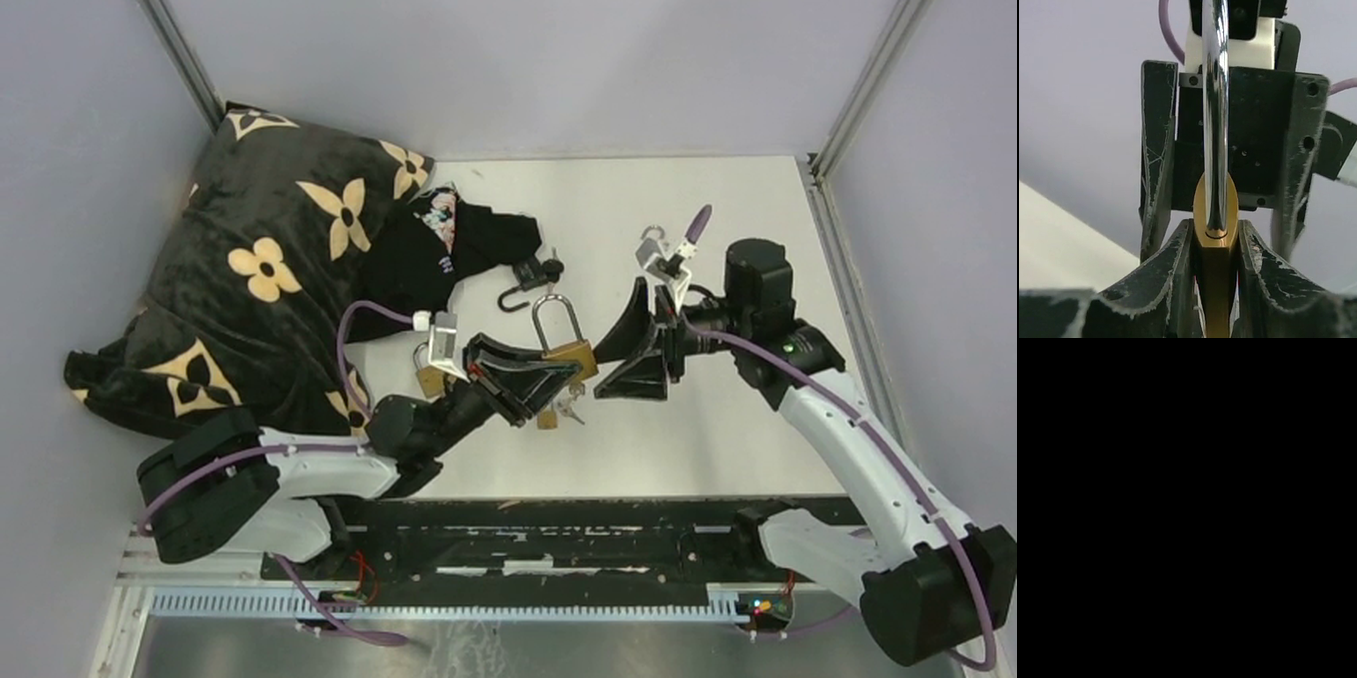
distance from camera to the shackle located at (1215, 104):
113 millimeters
distance from camera to the spot at pixel (1303, 284):
78 millimeters
the shackle located at (1215, 104) distance from the spot at pixel (1052, 241):
560 millimeters
extra camera distance the spot at pixel (1066, 224) compared to the spot at pixel (1287, 171):
479 millimeters
camera distance difference the spot at pixel (1333, 204) vs the spot at pixel (1254, 63):
430 millimeters
the spot at pixel (1052, 241) camera depth:
599 millimeters
